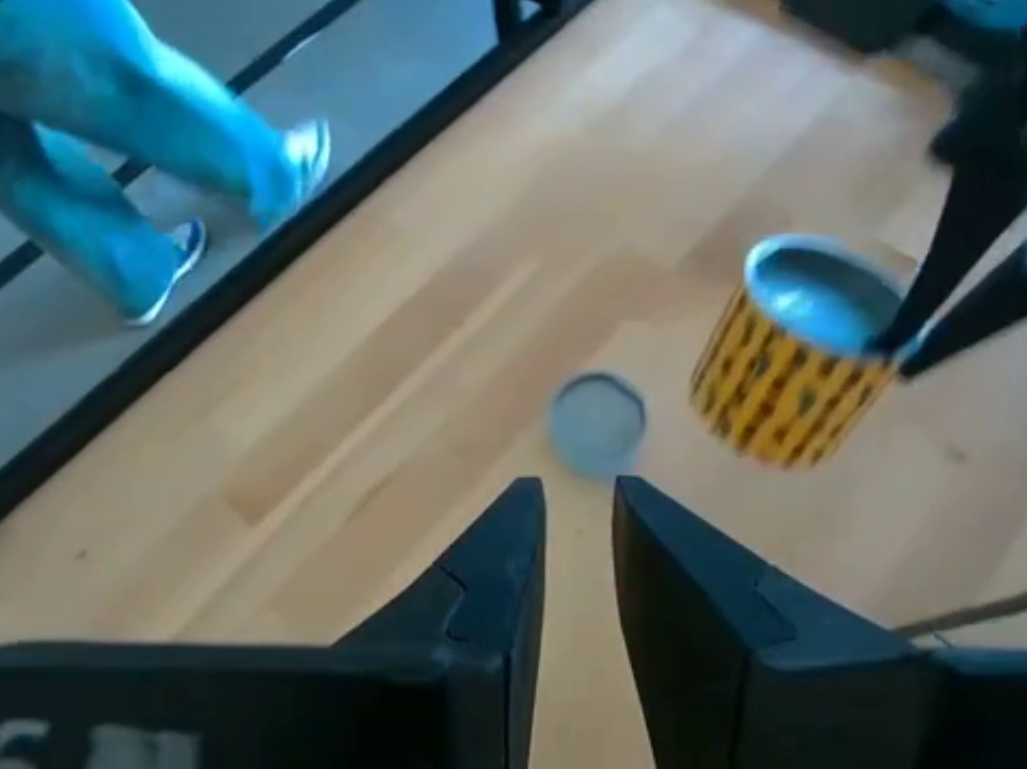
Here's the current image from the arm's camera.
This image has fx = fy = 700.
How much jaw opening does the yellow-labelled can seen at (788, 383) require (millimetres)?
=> 58 millimetres
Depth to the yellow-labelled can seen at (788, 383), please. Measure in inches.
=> 9.2 inches
